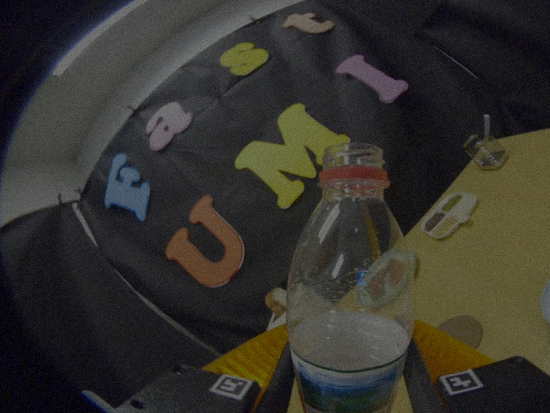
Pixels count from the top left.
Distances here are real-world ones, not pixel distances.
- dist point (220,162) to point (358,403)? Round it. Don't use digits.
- ninety centimetres
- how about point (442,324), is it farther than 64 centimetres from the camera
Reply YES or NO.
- NO
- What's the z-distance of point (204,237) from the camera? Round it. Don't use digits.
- eighty-seven centimetres
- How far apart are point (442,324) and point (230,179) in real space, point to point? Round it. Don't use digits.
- eighty-one centimetres
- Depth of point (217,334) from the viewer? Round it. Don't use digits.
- eighty-four centimetres
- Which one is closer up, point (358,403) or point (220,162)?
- point (358,403)
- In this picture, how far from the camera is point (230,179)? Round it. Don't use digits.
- eighty-seven centimetres
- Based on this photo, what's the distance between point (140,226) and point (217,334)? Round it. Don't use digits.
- sixty-one centimetres
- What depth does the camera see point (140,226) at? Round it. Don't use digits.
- ninety-four centimetres
